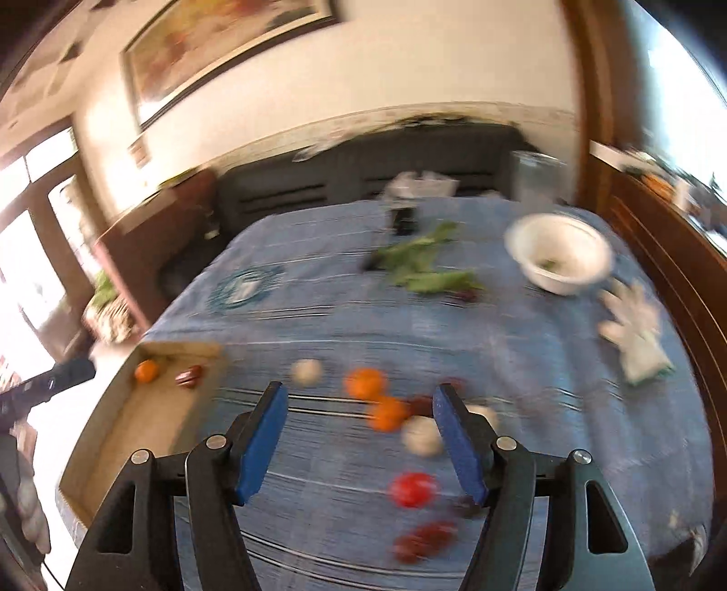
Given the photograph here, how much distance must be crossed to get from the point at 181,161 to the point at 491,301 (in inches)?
92.72

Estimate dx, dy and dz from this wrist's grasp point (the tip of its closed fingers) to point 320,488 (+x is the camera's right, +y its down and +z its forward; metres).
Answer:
(-0.034, 0.111, 0.073)

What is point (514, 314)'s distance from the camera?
292 millimetres

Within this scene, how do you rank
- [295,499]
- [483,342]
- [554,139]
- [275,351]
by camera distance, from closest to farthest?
[295,499]
[483,342]
[275,351]
[554,139]

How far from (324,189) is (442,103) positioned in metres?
0.766

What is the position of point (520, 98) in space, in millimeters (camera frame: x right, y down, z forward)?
(806, -1077, 905)

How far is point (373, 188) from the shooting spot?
1.210 metres

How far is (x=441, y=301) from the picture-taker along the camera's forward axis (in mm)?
339

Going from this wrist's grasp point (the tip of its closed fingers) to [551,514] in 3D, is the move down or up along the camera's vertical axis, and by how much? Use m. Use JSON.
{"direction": "down", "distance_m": 0.022}

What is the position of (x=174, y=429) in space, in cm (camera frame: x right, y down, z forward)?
(-22.3, 13.9, 26.2)

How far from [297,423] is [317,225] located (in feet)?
1.528

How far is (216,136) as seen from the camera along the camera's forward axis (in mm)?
1447

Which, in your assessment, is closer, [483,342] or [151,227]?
[483,342]

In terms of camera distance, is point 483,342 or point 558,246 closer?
point 483,342

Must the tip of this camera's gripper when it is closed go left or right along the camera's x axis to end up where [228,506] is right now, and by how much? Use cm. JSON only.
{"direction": "left", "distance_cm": 3.2}

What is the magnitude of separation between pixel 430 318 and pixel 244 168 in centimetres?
161.8

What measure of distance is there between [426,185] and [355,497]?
933mm

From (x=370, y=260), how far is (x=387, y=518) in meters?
0.344

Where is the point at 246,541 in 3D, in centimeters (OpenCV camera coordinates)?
(-9.7, 19.6, 16.6)

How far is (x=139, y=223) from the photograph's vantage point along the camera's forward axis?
3.717 ft

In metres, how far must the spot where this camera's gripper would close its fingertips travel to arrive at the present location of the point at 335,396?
0.153

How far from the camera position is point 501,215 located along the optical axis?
480 millimetres

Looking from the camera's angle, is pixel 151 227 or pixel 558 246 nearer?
pixel 558 246

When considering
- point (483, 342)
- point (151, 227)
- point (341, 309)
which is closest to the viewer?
point (483, 342)

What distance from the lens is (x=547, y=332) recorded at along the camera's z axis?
0.258 metres

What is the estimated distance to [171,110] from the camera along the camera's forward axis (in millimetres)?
1315

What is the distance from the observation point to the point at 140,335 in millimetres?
1450
